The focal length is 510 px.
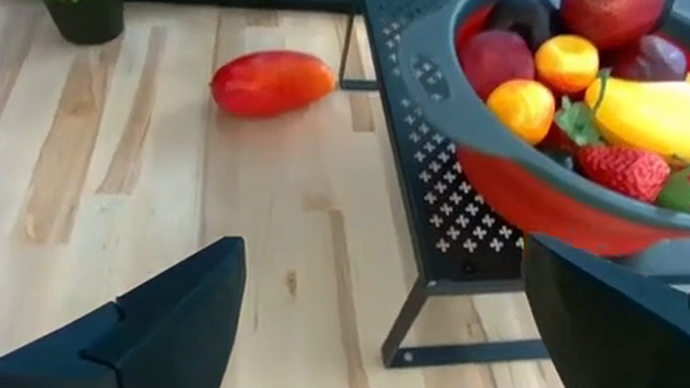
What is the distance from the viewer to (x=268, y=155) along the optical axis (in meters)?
0.47

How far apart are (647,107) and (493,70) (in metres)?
0.07

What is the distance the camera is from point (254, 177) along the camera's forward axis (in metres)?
0.46

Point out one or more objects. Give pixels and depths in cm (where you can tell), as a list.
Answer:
- red bowl [583,218]: 22.8 cm
- fruit [613,86]

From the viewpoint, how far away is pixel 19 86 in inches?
18.89

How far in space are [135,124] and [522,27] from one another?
0.35 metres

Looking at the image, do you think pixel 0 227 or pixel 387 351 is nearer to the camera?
pixel 387 351

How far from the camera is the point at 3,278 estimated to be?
36.7 centimetres

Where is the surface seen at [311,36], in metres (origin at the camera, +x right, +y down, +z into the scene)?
(-0.040, -0.187, 0.592)

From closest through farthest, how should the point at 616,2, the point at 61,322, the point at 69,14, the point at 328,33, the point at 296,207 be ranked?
1. the point at 616,2
2. the point at 61,322
3. the point at 296,207
4. the point at 69,14
5. the point at 328,33

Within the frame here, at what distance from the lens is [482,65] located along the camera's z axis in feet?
0.81

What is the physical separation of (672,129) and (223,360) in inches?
8.63

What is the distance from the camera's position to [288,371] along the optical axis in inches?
14.11

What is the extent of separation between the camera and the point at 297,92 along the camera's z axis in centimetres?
48.6

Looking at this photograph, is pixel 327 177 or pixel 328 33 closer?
pixel 327 177

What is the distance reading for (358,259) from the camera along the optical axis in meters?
0.42

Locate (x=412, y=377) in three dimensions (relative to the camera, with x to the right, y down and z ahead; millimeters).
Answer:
(49, 132, 368)
